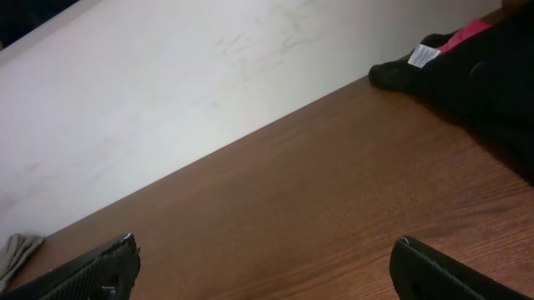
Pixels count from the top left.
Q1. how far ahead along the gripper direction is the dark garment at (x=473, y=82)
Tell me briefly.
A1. 11 inches forward.

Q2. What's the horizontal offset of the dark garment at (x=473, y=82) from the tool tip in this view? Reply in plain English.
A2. 10 inches right to line up with the dark garment at (x=473, y=82).

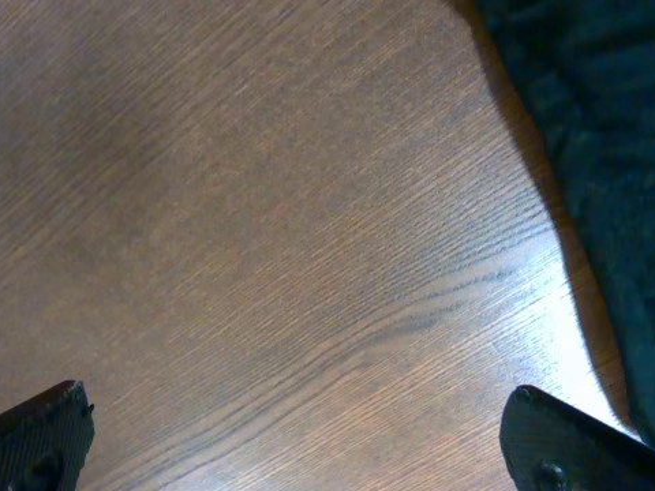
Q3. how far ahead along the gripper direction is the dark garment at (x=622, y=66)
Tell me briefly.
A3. 6 inches forward.

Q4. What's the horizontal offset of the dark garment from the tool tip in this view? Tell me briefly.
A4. 6 inches right to line up with the dark garment.

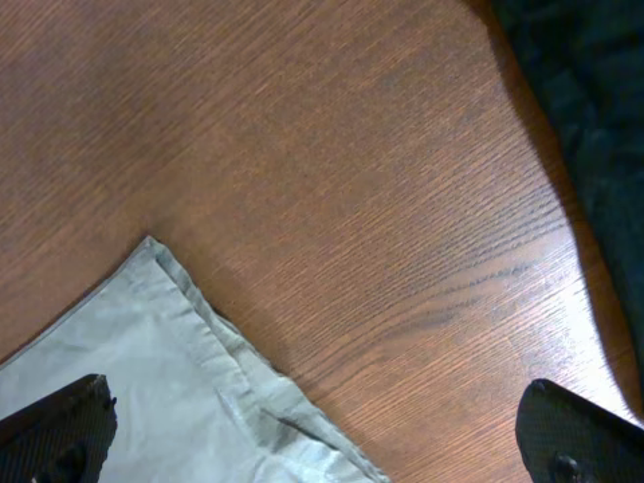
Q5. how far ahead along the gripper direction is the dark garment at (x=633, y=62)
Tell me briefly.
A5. 6 inches forward.

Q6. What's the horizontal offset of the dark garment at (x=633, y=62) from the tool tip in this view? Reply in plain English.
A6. 6 inches right to line up with the dark garment at (x=633, y=62).

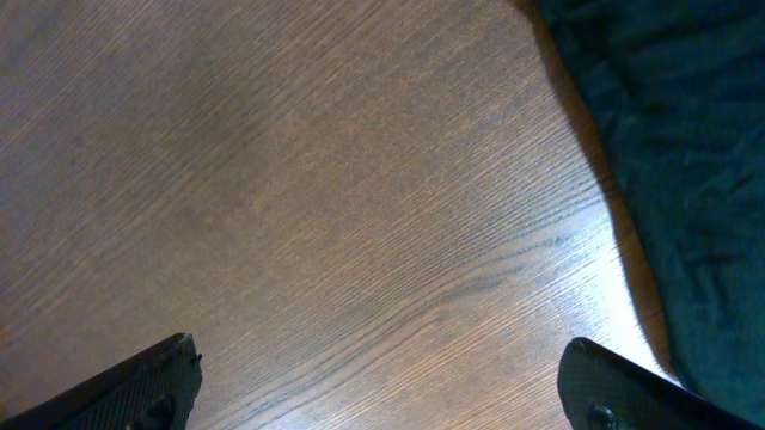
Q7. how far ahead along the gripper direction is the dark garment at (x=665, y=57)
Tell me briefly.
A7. 6 inches forward.

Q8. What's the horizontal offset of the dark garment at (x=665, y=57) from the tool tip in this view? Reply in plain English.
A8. 6 inches right to line up with the dark garment at (x=665, y=57).

